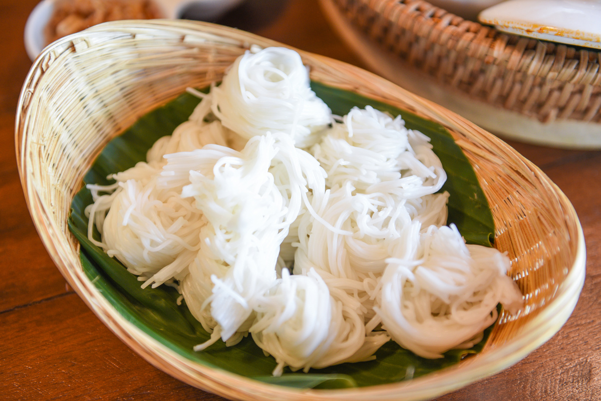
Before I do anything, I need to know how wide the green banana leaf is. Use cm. 17.5 cm
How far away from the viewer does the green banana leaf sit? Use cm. 18.4 cm
